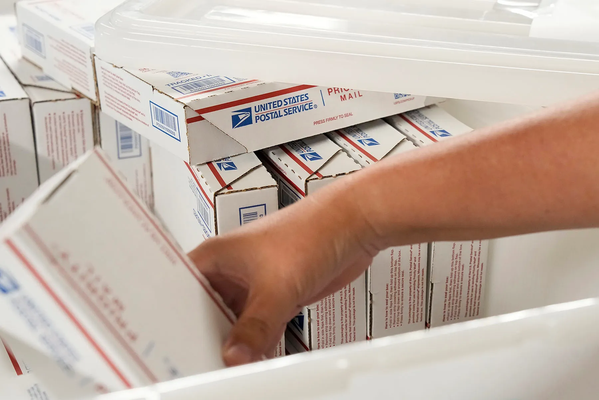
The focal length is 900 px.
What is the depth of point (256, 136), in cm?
66.7
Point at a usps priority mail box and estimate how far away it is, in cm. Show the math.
Pixel: (232, 110)
Edges: (102, 105), (438, 100)
Span in the image = sqrt((438 - 102)^2 + (105 - 100)^2) = 336 px
True span ≈ 25.0 cm
Depth = focal length * true span / span in the image = 900 * 25.0 / 336 = 67.0 cm
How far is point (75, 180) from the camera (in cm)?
40.8
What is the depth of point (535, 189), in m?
0.458
